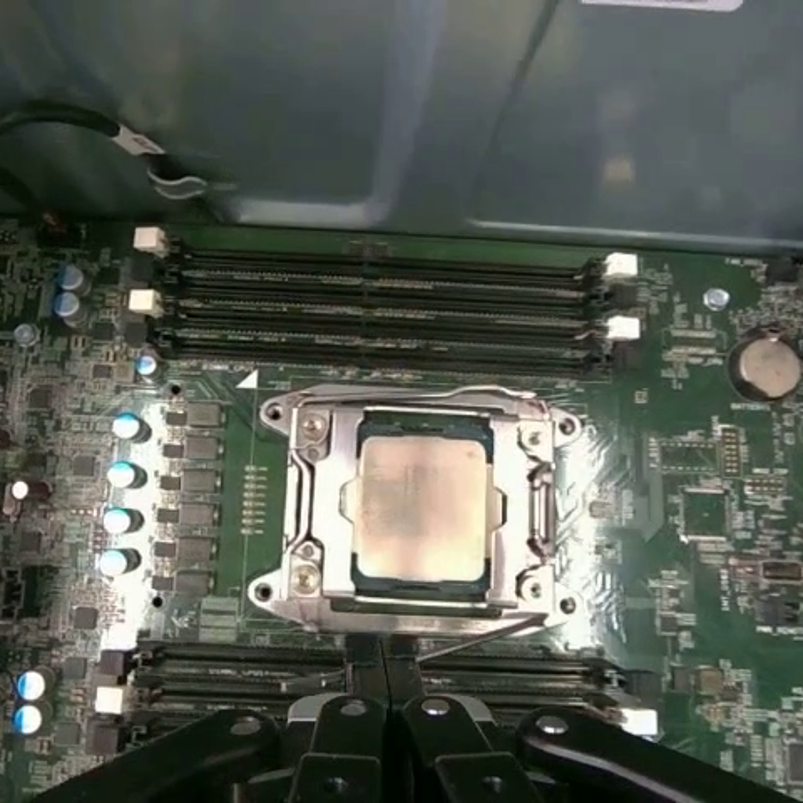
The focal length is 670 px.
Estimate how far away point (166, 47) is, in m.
0.146
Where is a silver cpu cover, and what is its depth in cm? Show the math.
Position in the image: (322, 504)
Edge pixels: (286, 506), (557, 513)
Span in the image = √((557 - 286)² + (513 - 506)²) = 271 px
Physical span ≈ 8.3 cm
Distance = focal length · physical span / span in the image = 670 · 8.3 / 271 = 20.5 cm
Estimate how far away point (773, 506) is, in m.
0.212
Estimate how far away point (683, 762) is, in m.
0.094
